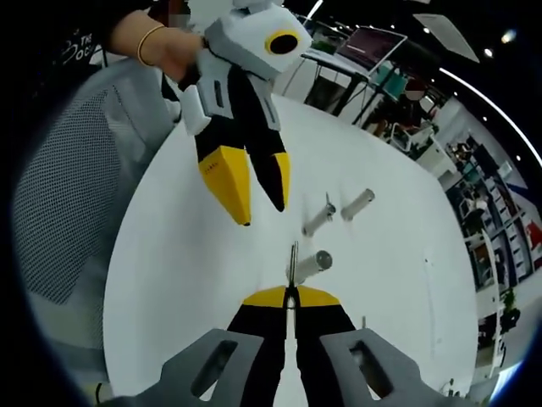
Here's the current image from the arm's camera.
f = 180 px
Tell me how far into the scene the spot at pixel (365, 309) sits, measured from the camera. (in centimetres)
21 centimetres from the camera.

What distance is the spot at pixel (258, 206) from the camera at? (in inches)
Looks like 10 inches.

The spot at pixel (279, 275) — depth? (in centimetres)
About 20 centimetres.

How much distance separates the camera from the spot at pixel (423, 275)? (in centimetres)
29 centimetres.

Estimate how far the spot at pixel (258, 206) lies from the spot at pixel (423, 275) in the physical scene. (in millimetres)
I'd say 388 millimetres.

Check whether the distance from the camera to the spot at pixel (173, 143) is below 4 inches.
no

